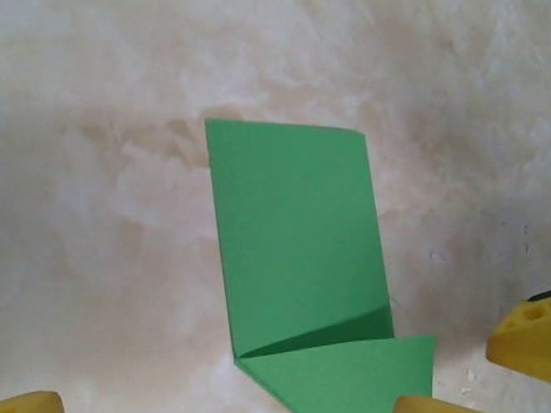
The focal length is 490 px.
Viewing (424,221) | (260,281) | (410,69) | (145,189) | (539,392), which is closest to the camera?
(145,189)

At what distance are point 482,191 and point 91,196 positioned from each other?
27.0 cm

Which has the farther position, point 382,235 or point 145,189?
point 382,235

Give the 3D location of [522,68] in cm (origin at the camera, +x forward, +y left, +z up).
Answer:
(42.7, -20.0, 11.2)

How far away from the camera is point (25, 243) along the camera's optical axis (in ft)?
0.49

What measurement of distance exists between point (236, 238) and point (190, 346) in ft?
0.16

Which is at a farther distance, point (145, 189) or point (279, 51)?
point (279, 51)

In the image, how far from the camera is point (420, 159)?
12.03 inches

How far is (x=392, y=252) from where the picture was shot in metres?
0.27

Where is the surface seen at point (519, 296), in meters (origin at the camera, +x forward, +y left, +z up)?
(0.352, -0.167, -0.063)

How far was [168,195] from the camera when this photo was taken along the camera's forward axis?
18.9 cm

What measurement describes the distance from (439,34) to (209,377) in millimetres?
279

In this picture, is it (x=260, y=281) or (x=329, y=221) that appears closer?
(x=260, y=281)

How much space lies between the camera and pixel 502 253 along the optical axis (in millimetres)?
348

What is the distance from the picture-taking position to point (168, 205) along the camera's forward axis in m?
0.19

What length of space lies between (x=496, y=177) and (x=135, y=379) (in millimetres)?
295

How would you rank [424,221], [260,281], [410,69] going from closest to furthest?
[260,281] < [424,221] < [410,69]

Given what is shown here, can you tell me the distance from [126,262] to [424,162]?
0.20m

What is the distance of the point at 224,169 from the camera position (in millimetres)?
209

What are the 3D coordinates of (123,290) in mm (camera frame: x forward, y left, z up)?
(169, 54, -30)

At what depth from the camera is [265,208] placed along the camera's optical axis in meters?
0.22

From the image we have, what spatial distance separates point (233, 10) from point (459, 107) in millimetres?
185

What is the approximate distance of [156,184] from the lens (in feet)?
0.61
